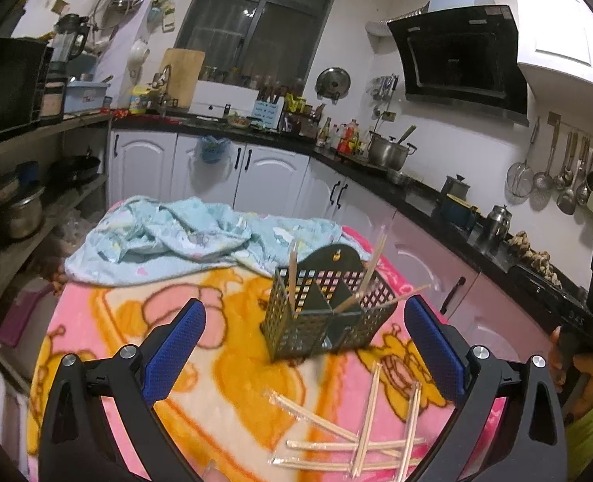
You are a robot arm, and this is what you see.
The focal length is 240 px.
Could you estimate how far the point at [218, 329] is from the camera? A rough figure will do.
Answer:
34 centimetres, roughly.
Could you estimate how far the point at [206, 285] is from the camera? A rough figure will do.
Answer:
42 centimetres, roughly.
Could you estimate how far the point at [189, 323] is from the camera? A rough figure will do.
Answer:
10 centimetres, roughly.
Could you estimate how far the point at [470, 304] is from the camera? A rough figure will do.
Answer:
52 centimetres, roughly.
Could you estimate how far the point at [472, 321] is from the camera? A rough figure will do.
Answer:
51 centimetres, roughly.
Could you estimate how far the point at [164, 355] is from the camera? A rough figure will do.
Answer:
7 centimetres, roughly.
